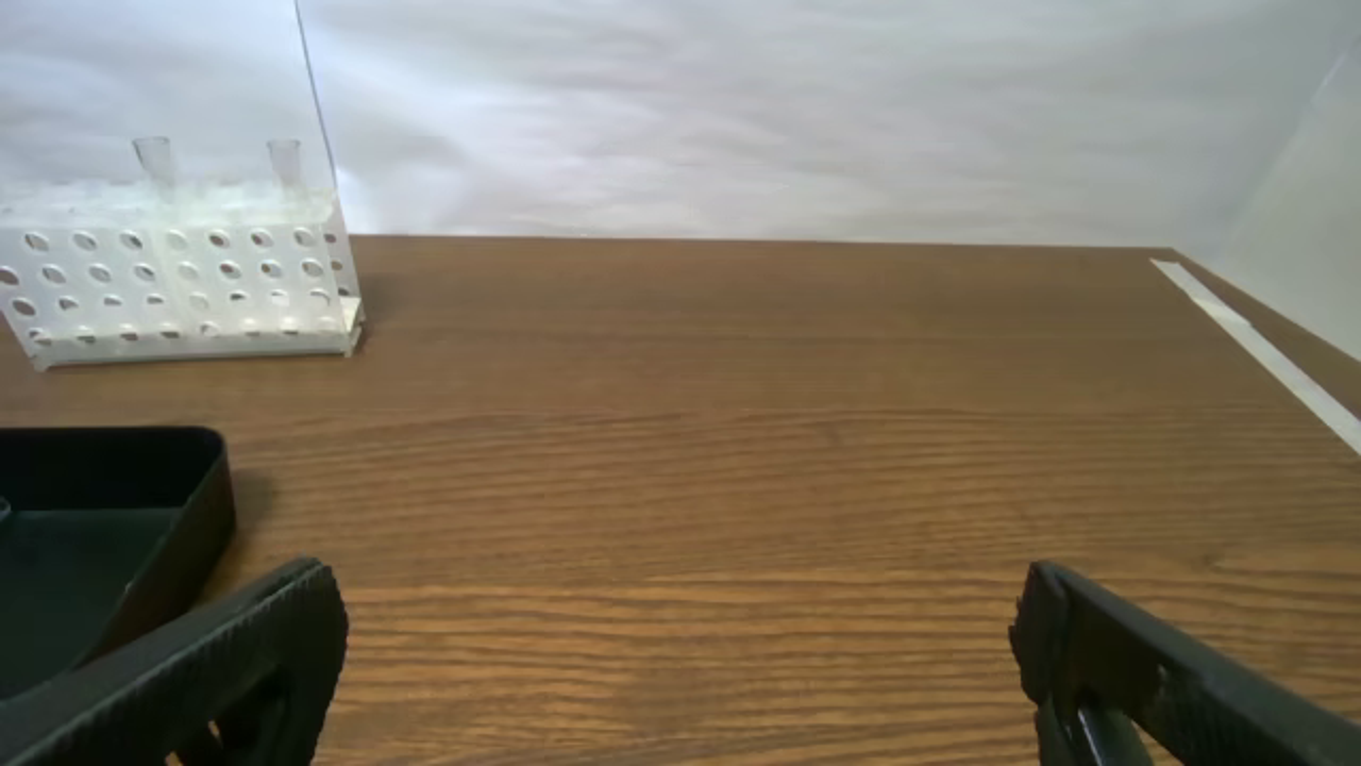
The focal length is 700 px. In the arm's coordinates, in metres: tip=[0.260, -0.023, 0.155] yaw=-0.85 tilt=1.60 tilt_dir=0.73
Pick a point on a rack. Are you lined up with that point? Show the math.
Rack: at (183, 288)
Going straight down, the gripper lands: below the image
Error right in the image ≈ -0.304 m
Error up in the image ≈ 0.280 m
Image right, in the arm's axes = (cos(yaw), sin(yaw)) = (cos(-0.85), sin(-0.85)) = (0.660, -0.751)
Image up, in the arm's axes = (-sin(yaw), cos(yaw)) = (0.751, 0.660)
Move = error right · image right + error up · image up = -0.304 · (0.660, -0.751) + 0.280 · (0.751, 0.660) = (0.010, 0.413) m
New position = tip + move = (0.260, -0.023) + (0.010, 0.413) = (0.270, 0.390) m
Distance to move = √(0.010² + 0.413²) = 0.413 m
Lined up (within 0.02 m)? 0.413 ≥ 0.02, so no
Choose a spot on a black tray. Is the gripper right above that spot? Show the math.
Black tray: at (107, 530)
Going straight down, the gripper lands: below the image
Error right in the image ≈ -0.258 m
Error up in the image ≈ 0.139 m
Image right, in the arm's axes = (cos(yaw), sin(yaw)) = (cos(-0.85), sin(-0.85)) = (0.660, -0.751)
Image up, in the arm's axes = (-sin(yaw), cos(yaw)) = (0.751, 0.660)
Move = error right · image right + error up · image up = -0.258 · (0.660, -0.751) + 0.139 · (0.751, 0.660) = (-0.066, 0.285) m
New position = tip + move = (0.260, -0.023) + (-0.066, 0.285) = (0.194, 0.262) m
Distance to move = √((-0.066)² + 0.285²) = 0.293 m
Lined up (within 0.02 m)? 0.293 ≥ 0.02, so no
